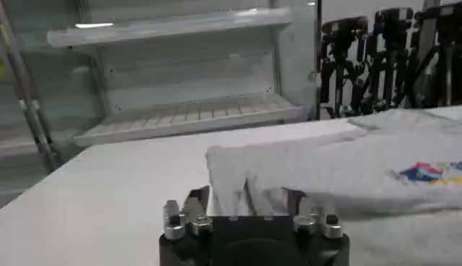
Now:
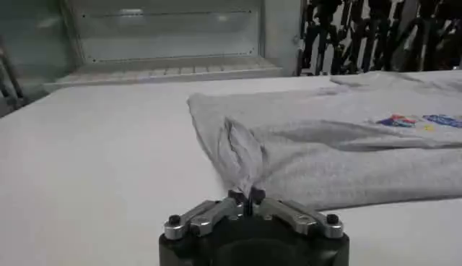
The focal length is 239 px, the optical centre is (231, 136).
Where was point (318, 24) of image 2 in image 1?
[333, 60]
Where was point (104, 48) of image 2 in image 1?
[129, 97]
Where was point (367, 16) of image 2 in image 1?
[383, 49]
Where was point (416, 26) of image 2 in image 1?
[436, 54]
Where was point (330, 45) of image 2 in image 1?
[348, 80]
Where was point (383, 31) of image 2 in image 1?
[402, 61]
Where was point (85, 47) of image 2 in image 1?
[112, 98]
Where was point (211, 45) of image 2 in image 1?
[229, 87]
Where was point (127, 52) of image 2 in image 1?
[150, 99]
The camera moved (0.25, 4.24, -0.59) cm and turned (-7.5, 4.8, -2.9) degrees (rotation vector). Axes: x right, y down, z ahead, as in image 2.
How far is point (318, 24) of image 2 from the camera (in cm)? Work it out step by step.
In image 1: (333, 60)
Lens distortion: small
With the camera's turn undone = (333, 60) rotated by (7.5, -4.8, 2.9) degrees = (319, 32)
Parallax in y = 32 - 24 = 8 px, too small to triangulate
Depth by eye ≈ 109.7 cm
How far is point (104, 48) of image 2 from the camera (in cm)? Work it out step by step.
In image 1: (129, 97)
Lens distortion: small
With the camera's turn undone = (129, 97) rotated by (7.5, -4.8, 2.9) degrees = (104, 56)
Parallax in y = 56 - 48 = 8 px, too small to triangulate
Depth by eye ≈ 117.0 cm
